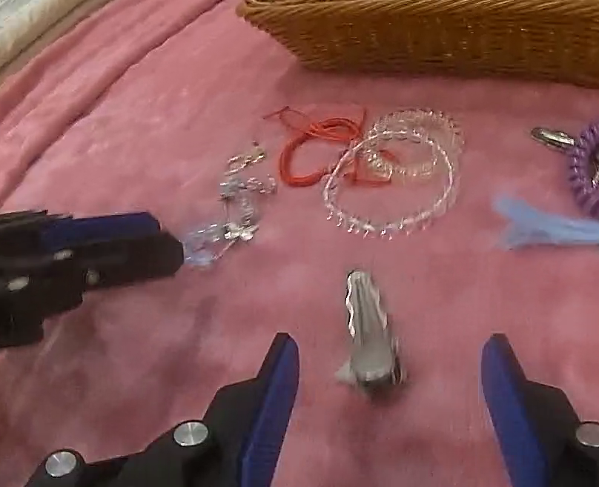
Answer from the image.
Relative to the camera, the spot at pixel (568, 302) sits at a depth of 135 millimeters.
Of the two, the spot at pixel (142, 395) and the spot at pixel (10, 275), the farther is the spot at pixel (142, 395).
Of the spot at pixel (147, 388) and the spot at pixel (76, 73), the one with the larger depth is the spot at pixel (76, 73).
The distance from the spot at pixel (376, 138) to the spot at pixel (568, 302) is 131 millimeters.
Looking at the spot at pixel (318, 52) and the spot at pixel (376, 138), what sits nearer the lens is the spot at pixel (376, 138).
